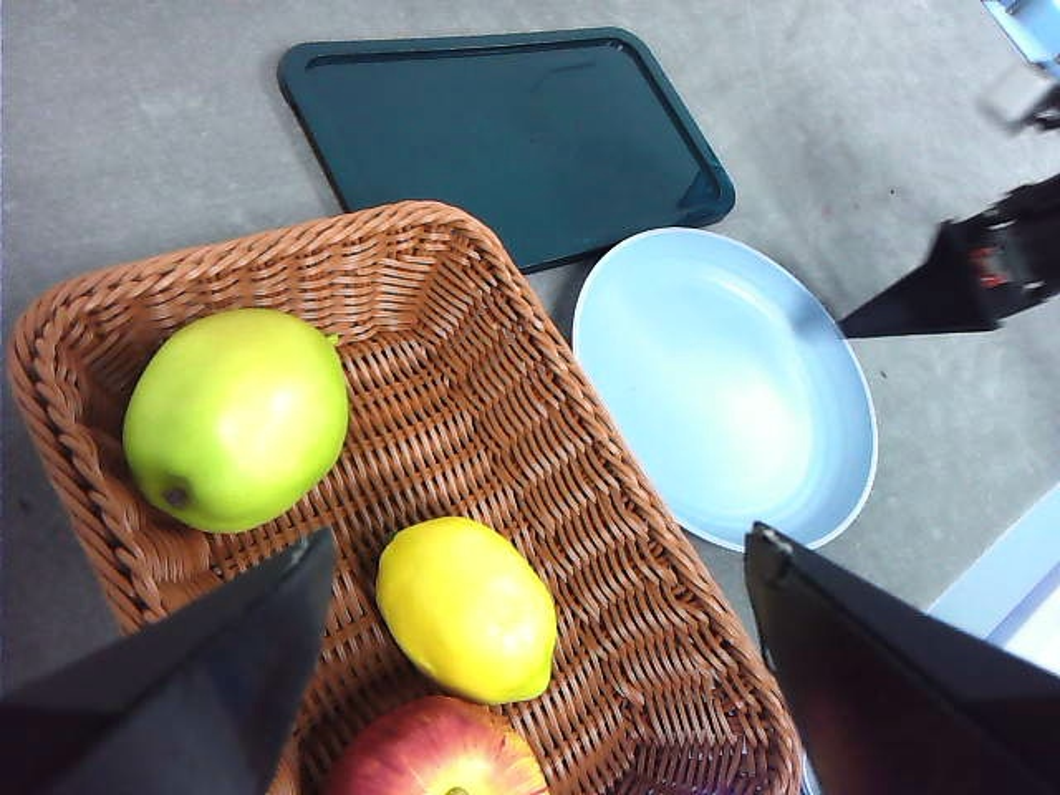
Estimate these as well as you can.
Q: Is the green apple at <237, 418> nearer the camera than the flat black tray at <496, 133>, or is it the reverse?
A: That would be the green apple.
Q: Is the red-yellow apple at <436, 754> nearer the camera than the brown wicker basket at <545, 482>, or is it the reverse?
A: That would be the red-yellow apple.
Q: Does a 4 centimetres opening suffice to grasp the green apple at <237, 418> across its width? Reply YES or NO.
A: NO
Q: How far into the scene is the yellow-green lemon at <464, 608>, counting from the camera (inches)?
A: It's roughly 10.5 inches from the lens.
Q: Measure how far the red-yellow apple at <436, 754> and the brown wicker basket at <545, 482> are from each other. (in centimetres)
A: 12.9 centimetres
